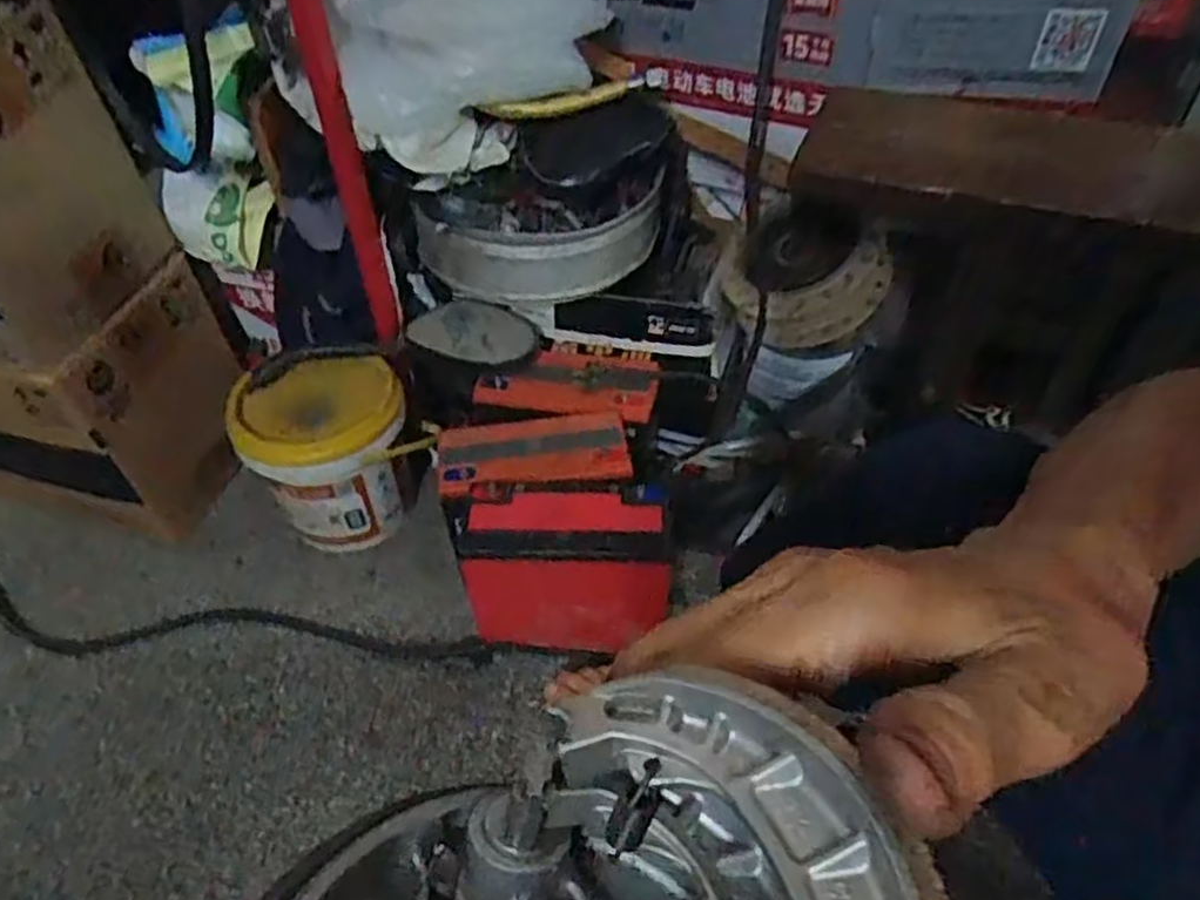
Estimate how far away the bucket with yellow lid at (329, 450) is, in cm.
86.2
